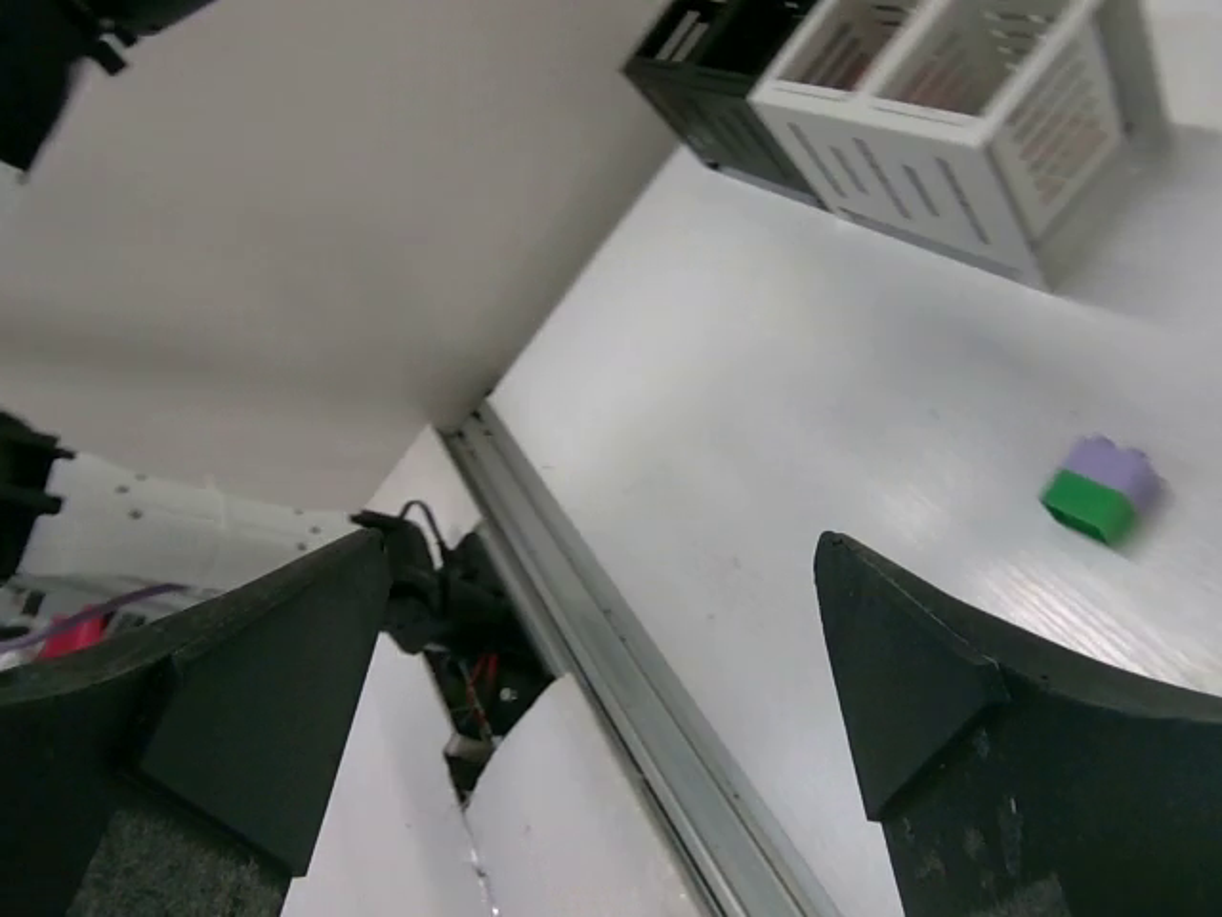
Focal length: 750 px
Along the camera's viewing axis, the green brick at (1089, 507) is 35.2 cm out.
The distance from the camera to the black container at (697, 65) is 55.1 cm.
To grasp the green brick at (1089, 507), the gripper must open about 2.4 cm.
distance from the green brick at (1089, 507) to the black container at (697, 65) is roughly 40.6 cm
